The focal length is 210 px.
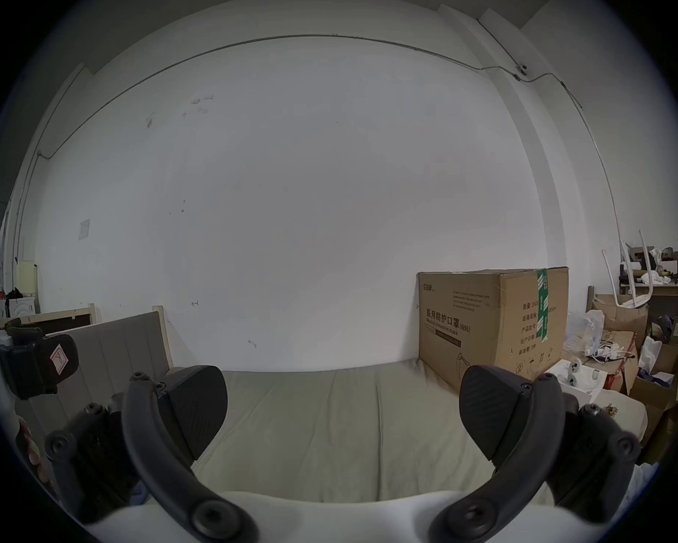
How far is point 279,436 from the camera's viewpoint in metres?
0.53

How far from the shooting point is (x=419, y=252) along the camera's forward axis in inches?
44.49

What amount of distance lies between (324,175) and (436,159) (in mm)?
735

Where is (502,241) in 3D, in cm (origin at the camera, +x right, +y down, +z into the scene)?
(115.2, -20.8, 118.7)

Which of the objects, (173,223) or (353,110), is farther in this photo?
(353,110)

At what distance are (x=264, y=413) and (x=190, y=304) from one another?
0.75 metres

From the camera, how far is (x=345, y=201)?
109.3 cm

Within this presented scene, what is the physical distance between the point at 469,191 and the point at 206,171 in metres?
1.68

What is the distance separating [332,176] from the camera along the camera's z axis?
1.09m

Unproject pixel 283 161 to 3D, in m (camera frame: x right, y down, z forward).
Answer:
(-0.317, -0.622, 1.062)

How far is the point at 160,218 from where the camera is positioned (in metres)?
0.97

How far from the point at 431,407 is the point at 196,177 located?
165.9 cm

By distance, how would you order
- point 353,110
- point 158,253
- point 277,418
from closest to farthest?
point 277,418, point 158,253, point 353,110

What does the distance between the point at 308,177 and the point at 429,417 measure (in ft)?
4.05

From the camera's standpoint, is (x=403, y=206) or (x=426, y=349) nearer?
(x=426, y=349)

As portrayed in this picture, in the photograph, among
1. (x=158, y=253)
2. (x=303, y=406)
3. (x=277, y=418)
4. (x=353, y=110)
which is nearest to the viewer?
(x=277, y=418)

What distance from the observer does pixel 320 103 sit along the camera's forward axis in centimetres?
108.3

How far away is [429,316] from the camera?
1.00 m

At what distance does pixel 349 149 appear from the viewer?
1096 mm

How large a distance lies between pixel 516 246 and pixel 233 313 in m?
1.95

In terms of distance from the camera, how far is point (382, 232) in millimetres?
1110

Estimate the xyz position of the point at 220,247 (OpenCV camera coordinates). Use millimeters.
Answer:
(-646, -128, 1025)
